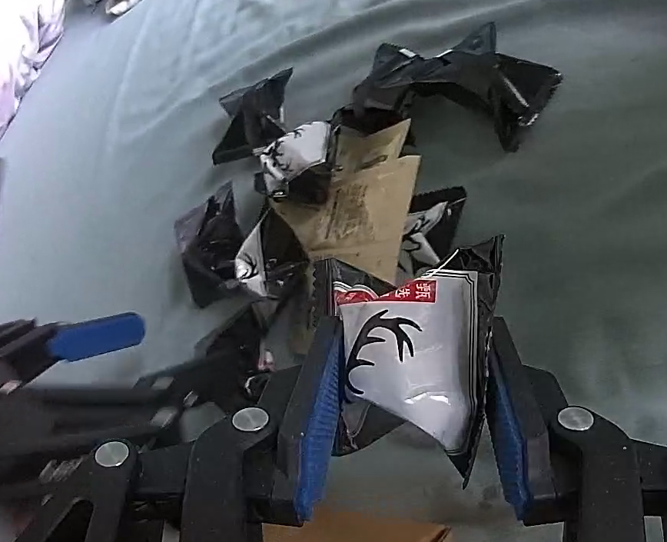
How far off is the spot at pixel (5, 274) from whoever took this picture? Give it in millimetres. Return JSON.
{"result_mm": 451}
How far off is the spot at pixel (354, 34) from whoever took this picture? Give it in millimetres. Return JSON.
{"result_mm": 299}
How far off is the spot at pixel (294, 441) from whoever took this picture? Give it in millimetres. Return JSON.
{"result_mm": 78}
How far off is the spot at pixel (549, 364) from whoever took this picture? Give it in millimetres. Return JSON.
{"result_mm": 183}
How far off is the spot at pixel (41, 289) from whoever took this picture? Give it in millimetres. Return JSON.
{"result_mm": 394}
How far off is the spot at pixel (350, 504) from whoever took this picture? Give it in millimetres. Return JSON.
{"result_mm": 207}
